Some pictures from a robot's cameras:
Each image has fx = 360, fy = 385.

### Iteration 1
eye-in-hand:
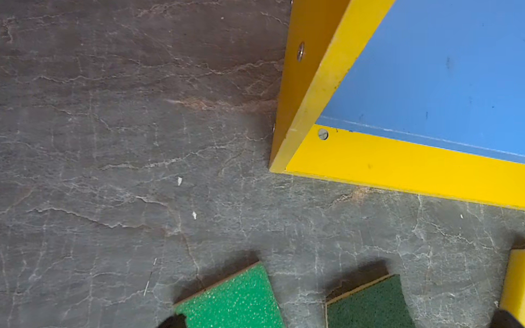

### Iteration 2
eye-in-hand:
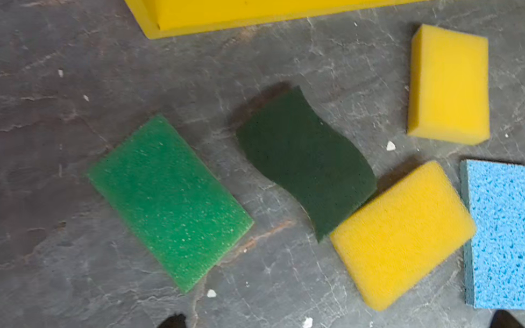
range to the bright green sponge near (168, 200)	300 mm
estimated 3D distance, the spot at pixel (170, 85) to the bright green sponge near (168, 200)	97 mm
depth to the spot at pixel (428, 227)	290 mm
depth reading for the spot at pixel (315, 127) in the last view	306 mm
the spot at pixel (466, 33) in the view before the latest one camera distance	208 mm
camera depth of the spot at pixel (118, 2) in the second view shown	348 mm
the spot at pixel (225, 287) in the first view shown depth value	288 mm
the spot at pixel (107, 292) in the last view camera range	312 mm
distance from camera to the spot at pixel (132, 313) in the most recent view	309 mm
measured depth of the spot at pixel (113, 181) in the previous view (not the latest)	318 mm
